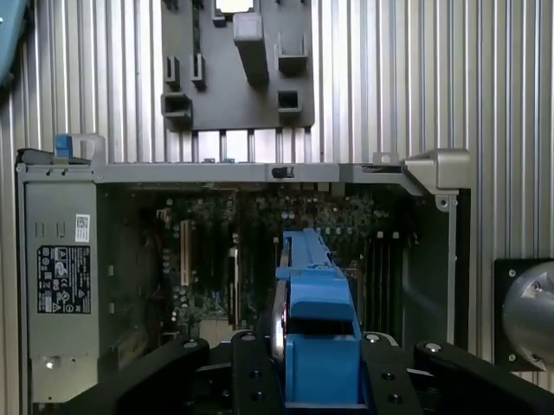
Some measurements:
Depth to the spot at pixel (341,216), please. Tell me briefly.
The spot at pixel (341,216) sits about 45.2 centimetres away.

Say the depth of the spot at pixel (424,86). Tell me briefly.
That's 46.9 centimetres.

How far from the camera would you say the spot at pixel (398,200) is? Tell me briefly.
About 45.0 centimetres.

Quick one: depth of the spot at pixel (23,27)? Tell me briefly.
I'd say 46.3 centimetres.

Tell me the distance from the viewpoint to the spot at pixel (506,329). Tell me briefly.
46.9 centimetres from the camera.

